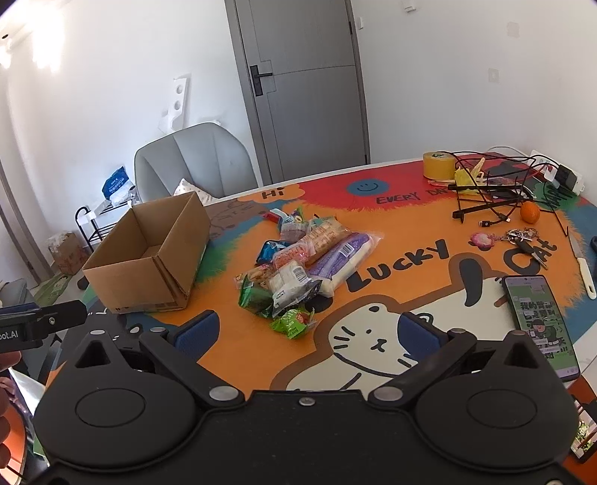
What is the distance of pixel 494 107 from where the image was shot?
0.689 metres

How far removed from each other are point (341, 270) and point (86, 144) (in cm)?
233.9

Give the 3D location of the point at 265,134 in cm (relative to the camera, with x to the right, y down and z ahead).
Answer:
(-23.9, -78.1, 191.4)

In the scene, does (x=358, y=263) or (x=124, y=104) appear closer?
(x=358, y=263)

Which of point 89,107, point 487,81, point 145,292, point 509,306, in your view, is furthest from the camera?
point 89,107

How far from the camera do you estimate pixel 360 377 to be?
9.74 inches

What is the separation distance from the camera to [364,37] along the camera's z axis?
1479 mm

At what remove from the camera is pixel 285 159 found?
203.7 centimetres

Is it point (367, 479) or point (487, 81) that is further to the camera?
point (487, 81)

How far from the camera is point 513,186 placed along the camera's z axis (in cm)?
46.7

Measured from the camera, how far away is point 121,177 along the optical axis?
1.821m

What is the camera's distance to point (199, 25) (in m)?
1.394

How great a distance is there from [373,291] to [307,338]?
4.15 inches

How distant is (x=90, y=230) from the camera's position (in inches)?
77.85

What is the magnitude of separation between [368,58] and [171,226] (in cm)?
173.8

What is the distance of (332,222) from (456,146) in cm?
91.9

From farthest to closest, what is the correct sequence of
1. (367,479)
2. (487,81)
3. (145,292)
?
(487,81) > (145,292) > (367,479)

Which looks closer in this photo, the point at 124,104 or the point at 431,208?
the point at 431,208

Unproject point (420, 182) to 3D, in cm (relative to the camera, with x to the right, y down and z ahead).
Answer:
(27.1, -13.5, 57.5)

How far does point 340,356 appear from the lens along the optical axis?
0.895 feet

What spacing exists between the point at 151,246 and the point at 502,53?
1.105 m

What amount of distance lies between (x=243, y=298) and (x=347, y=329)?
0.405 feet

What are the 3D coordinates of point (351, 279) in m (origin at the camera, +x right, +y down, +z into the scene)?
(0.070, 0.049, 0.367)
